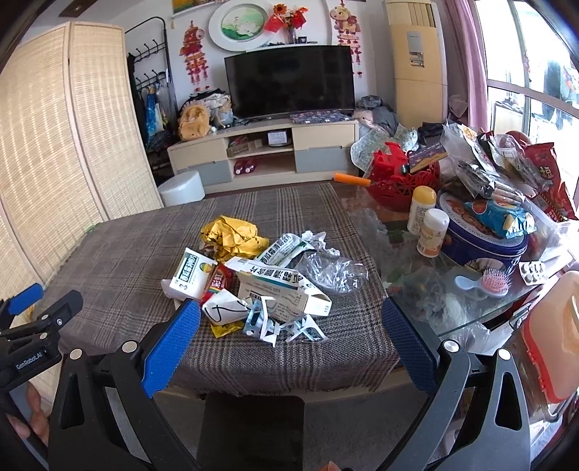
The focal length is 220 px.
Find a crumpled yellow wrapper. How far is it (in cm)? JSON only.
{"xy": [233, 236], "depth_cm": 38.1}
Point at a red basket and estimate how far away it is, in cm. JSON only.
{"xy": [402, 181], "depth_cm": 43.1}
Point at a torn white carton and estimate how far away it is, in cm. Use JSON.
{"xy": [279, 288], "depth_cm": 30.1}
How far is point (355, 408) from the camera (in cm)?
45.4
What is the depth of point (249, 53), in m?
1.37
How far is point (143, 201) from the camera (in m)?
1.12
